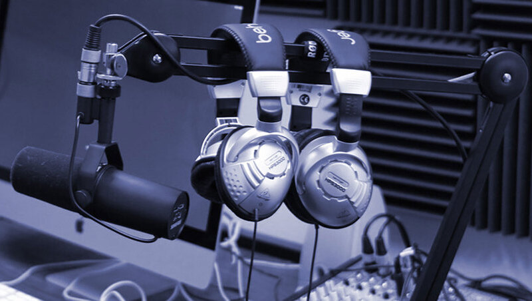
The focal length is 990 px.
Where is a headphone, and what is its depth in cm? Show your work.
Location: (243, 147)
Opposite edges: (244, 219), (256, 24)
Apparent size = √((256 - 244)² + (219 - 24)²) = 195 px
Real size ≈ 19.0 cm
Depth = focal length × real size / apparent size = 990 × 19.0 / 195 = 96.5 cm
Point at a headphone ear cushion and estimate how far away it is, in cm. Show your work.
Location: (292, 191)
Opposite edges: (296, 217), (310, 128)
Apparent size = √((310 - 296)² + (217 - 128)²) = 90 px
Real size ≈ 9.2 cm
Depth = focal length × real size / apparent size = 990 × 9.2 / 90 = 101.2 cm
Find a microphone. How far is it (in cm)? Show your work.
Location: (106, 193)
Opposite edges: (12, 165), (185, 218)
Apparent size = √((185 - 12)² + (218 - 165)²) = 181 px
Real size ≈ 18.6 cm
Depth = focal length × real size / apparent size = 990 × 18.6 / 181 = 101.7 cm
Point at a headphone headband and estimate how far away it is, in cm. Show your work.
Location: (344, 74)
Opposite edges: (333, 29), (358, 140)
Apparent size = √((358 - 333)² + (140 - 29)²) = 114 px
Real size ≈ 11.3 cm
Depth = focal length × real size / apparent size = 990 × 11.3 / 114 = 98.1 cm
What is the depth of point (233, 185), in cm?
96.1
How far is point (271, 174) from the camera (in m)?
0.962
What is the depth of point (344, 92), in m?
0.988
